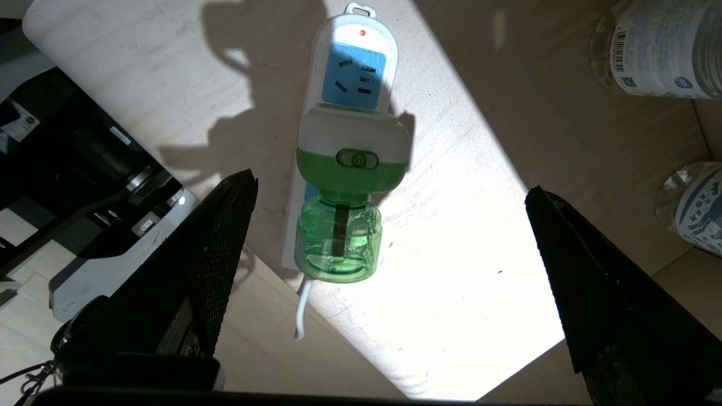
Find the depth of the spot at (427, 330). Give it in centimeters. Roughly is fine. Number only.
37
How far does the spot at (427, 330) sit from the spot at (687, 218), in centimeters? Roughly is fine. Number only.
25
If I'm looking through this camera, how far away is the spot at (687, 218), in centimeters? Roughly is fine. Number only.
31
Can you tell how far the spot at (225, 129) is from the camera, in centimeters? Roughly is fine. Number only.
26
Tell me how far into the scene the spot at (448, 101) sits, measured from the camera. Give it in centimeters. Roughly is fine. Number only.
28
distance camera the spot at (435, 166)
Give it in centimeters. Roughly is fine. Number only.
30
